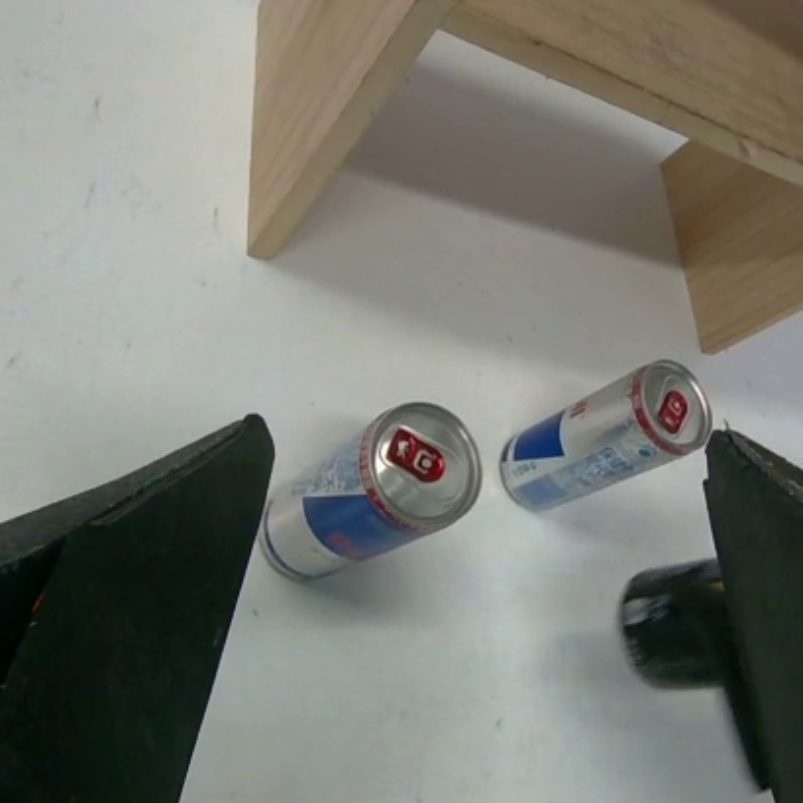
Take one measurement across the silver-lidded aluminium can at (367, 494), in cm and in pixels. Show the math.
Real size ~ 4.7 cm
Edge pixels: (343, 446), (394, 548)
Apparent size = sqrt((394 - 343)**2 + (548 - 446)**2) = 114 px
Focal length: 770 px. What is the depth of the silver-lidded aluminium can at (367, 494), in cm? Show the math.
Distance from the camera = focal length * real size / apparent size = 770 * 4.7 / 114 = 31.7 cm
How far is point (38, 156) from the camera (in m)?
0.398
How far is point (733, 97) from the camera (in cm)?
40.3
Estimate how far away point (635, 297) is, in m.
0.634
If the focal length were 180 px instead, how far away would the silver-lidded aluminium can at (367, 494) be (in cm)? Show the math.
Distance from the camera = focal length * real size / apparent size = 180 * 4.7 / 114 = 7.4 cm
